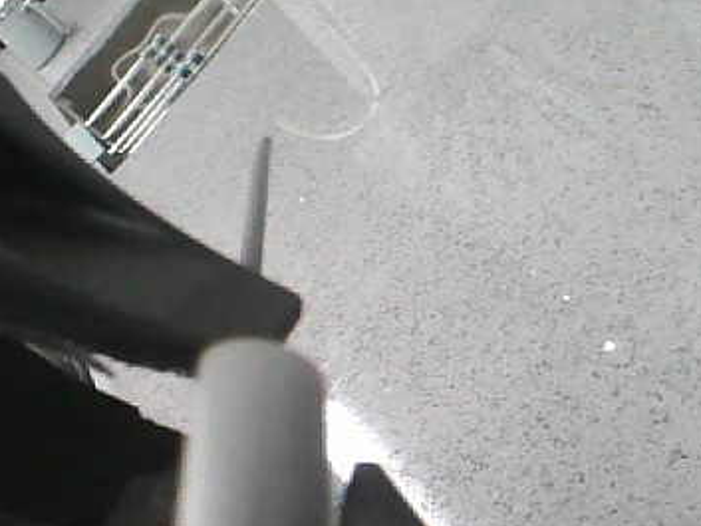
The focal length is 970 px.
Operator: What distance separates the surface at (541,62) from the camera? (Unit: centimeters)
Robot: 67.9 cm
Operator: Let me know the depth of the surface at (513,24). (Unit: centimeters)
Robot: 73.4 cm
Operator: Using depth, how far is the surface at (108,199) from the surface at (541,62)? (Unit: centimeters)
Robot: 56.4 cm
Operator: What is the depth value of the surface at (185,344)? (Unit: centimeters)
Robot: 13.4 cm
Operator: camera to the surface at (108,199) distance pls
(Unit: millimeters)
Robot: 155 mm
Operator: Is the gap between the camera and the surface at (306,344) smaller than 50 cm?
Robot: no
